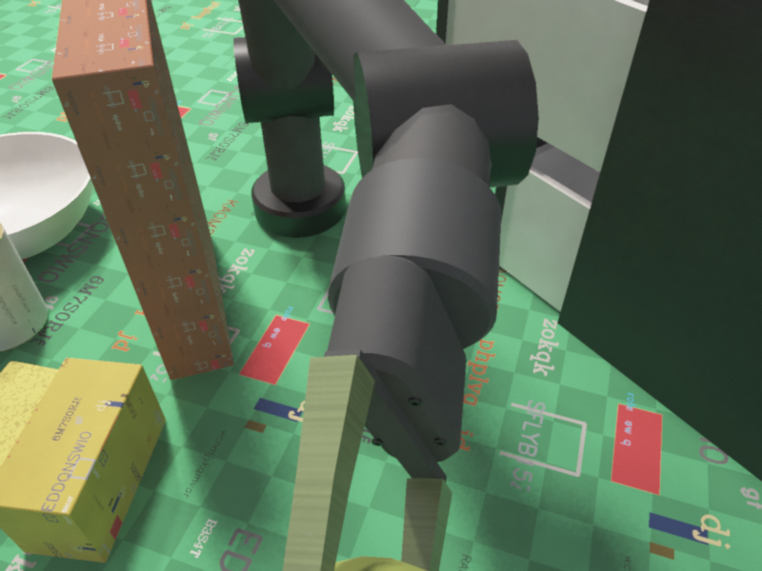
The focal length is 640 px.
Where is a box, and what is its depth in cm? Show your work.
Location: (80, 460)
Edge pixels: (21, 432), (139, 482)
Size in the image = √((139 - 21)² + (482 - 432)²) = 128 px
Actual size ≈ 9.1 cm
Distance = focal length · actual size / size in the image = 640 · 9.1 / 128 = 45.5 cm
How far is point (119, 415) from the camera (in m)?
0.45
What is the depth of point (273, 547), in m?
0.45
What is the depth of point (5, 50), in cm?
102.8
